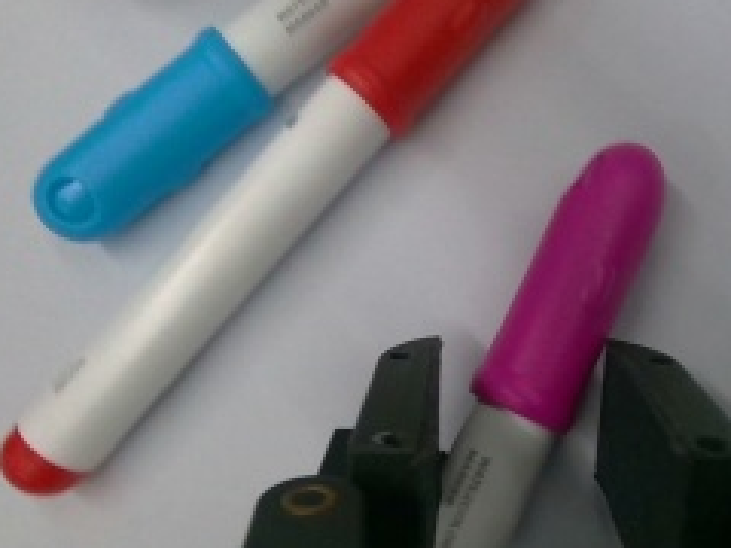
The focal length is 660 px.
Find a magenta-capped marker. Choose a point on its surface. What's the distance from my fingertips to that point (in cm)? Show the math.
Where the fingertips would meet: at (508, 382), depth ≈ 11.2 cm
Magenta-capped marker: at (531, 379), depth ≈ 10.5 cm
Ahead = object depth - fingertip depth = 10.5 - 11.2 = -0.7 cm
Right of the fingertips ≈ 0.3 cm
Down from the fingertips ≈ -0.1 cm
Distance = √(ahead² + right² + down²) = √((-0.7)² + 0.3² + (-0.1)²) = 0.8 cm
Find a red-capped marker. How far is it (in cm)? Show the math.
Location: (427, 31)
Opposite edges: (230, 193), (288, 247)
Size in pixels = √((288 - 230)² + (247 - 193)²) = 79 px
True size ≈ 1.3 cm
Depth = focal length × true size / size in pixels = 660 × 1.3 / 79 = 10.9 cm
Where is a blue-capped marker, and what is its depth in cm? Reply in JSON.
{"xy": [175, 120], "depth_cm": 11.9}
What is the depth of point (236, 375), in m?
0.12
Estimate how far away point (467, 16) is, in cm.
11.5
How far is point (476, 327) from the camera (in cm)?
11.7
